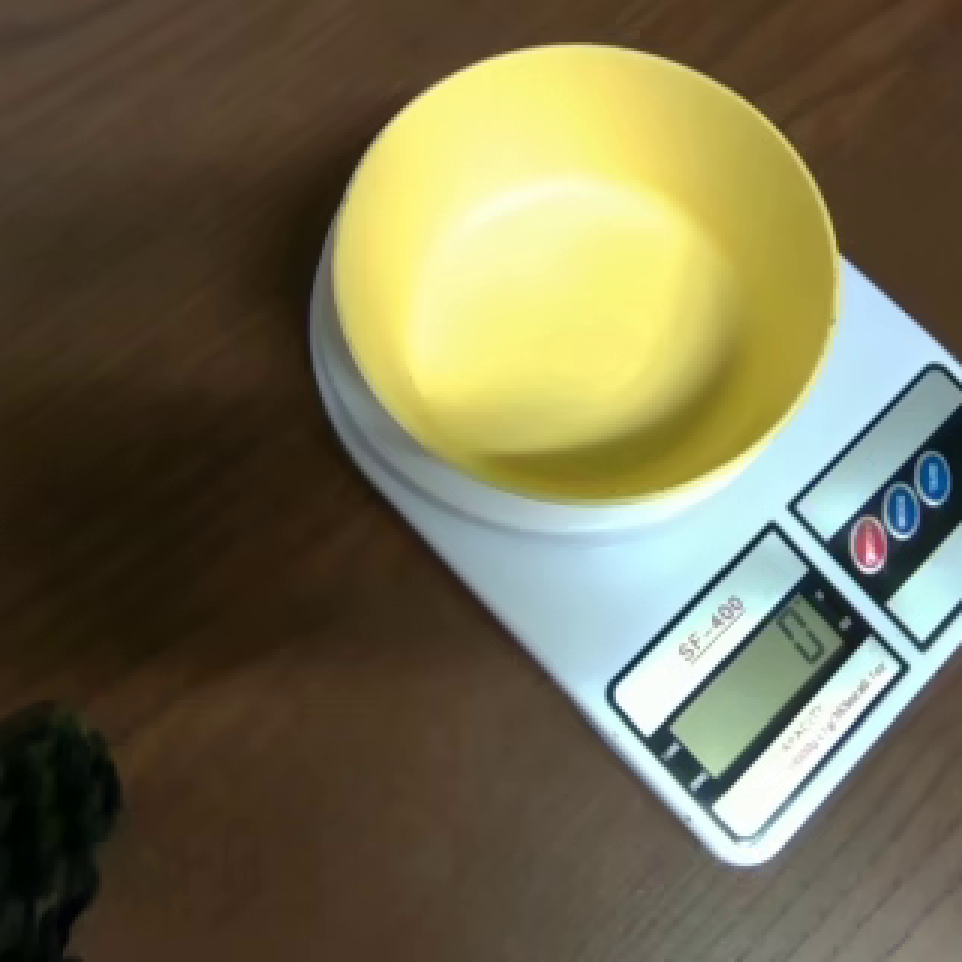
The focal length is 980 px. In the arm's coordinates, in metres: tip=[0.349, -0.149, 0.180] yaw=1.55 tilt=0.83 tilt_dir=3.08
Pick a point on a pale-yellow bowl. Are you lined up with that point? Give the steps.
Pale-yellow bowl: pixel (584, 238)
Where the gripper would land if lowered straight down: (541, 791)
Offset right in the image ≈ 0.009 m
Offset up in the image ≈ 0.150 m
Image right, in the arm's axes = (cos(yaw), sin(yaw)) = (cos(1.55), sin(1.55)) = (0.021, 1.000)
Image up, in the arm's axes = (-sin(yaw), cos(yaw)) = (-1.000, 0.021)
Move = offset right * image right + offset up * image up = 0.009 * (0.021, 1.000) + 0.150 * (-1.000, 0.021) = (-0.150, 0.012) m
Goal = tip + move = (0.349, -0.149) + (-0.150, 0.012) = (0.199, -0.137) m
Distance to move = sqrt((-0.150)^2 + 0.012^2) = 0.150 m
Lined up (within 0.02 m)? 0.150 >= 0.02, so no
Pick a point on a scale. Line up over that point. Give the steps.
Scale: pixel (744, 614)
Where the gripper would land if lowered straight down: (541, 791)
Offset right in the image ≈ 0.055 m
Offset up in the image ≈ 0.046 m
Image right, in the arm's axes = (cos(yaw), sin(yaw)) = (cos(1.55), sin(1.55)) = (0.021, 1.000)
Image up, in the arm's axes = (-sin(yaw), cos(yaw)) = (-1.000, 0.021)
Move = offset right * image right + offset up * image up = 0.055 * (0.021, 1.000) + 0.046 * (-1.000, 0.021) = (-0.045, 0.056) m
Goal = tip + move = (0.349, -0.149) + (-0.045, 0.056) = (0.304, -0.093) m
Distance to move = sqrt((-0.045)^2 + 0.056^2) = 0.072 m
Lined up to begin with (within 0.02 m)? 0.072 >= 0.02, so no
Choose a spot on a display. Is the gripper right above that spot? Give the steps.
Display: pixel (792, 647)
Where the gripper would land if lowered straight down: (541, 791)
Offset right in the image ≈ 0.068 m
Offset up in the image ≈ 0.037 m
Image right, in the arm's axes = (cos(yaw), sin(yaw)) = (cos(1.55), sin(1.55)) = (0.021, 1.000)
Image up, in the arm's axes = (-sin(yaw), cos(yaw)) = (-1.000, 0.021)
Move = offset right * image right + offset up * image up = 0.068 * (0.021, 1.000) + 0.037 * (-1.000, 0.021) = (-0.036, 0.069) m
Goal = tip + move = (0.349, -0.149) + (-0.036, 0.069) = (0.313, -0.080) m
Distance to move = sqrt((-0.036)^2 + 0.069^2) = 0.078 m
Lined up (within 0.02 m)? 0.078 >= 0.02, so no
